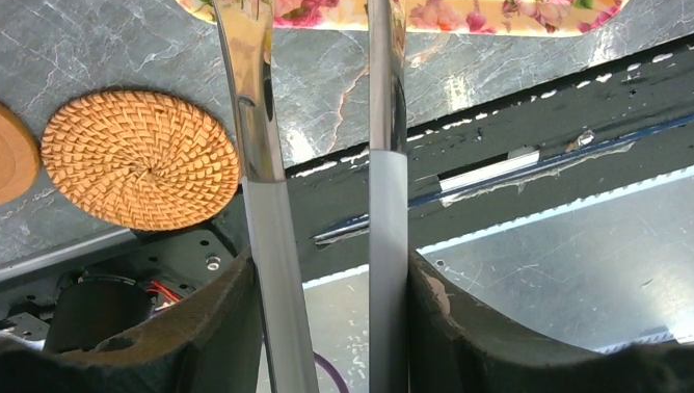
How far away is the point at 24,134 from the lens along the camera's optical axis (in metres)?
0.228

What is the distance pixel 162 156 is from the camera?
0.253m

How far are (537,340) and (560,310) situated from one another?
0.478 meters

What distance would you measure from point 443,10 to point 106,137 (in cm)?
18.5

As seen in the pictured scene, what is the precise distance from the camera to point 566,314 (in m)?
0.503

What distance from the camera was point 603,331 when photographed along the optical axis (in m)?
0.559

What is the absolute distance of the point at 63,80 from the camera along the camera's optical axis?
8.50 inches

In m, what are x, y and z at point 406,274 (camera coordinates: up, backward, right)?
(-0.020, -0.113, 0.015)

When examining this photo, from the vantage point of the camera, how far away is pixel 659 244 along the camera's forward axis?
0.424 meters

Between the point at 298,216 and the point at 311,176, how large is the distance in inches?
1.49

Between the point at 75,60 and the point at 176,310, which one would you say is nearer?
the point at 176,310

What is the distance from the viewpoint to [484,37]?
0.237m

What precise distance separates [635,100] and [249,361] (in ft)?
0.965

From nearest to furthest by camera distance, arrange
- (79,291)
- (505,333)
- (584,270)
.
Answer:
(505,333) < (79,291) < (584,270)

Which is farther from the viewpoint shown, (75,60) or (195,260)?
(195,260)

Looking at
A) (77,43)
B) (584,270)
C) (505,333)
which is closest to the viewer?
(505,333)

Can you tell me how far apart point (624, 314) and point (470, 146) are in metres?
0.385

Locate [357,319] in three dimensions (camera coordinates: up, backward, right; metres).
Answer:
(-0.119, -0.435, 0.010)

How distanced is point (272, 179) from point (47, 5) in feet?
0.499

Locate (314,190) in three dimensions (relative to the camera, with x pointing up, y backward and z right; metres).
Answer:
(0.004, -0.299, -0.022)

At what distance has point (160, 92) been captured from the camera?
0.753ft

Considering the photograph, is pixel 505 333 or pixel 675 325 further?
pixel 675 325

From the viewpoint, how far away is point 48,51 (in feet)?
0.671
